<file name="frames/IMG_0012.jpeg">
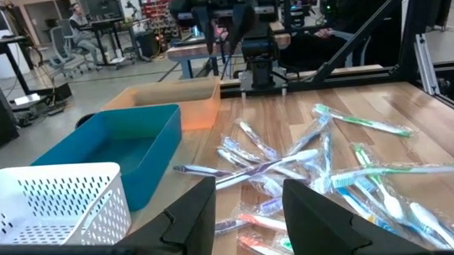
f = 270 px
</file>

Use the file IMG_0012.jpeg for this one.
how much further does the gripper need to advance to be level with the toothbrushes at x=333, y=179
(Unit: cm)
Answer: About 21.7 centimetres
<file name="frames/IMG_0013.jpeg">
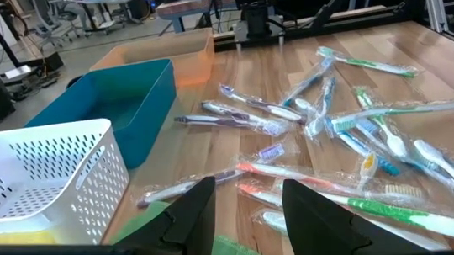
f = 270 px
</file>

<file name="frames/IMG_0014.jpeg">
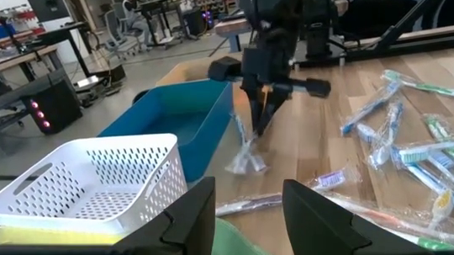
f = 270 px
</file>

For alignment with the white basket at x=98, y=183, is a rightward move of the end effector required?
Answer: No
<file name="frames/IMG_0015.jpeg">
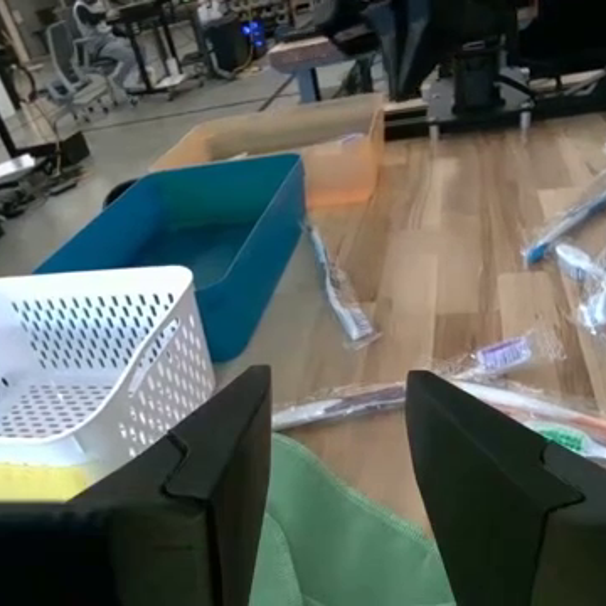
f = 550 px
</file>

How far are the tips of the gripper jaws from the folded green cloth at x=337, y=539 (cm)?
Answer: About 17.6 centimetres
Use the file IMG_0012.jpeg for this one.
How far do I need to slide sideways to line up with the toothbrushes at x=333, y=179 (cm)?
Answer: Right: 12.7 centimetres
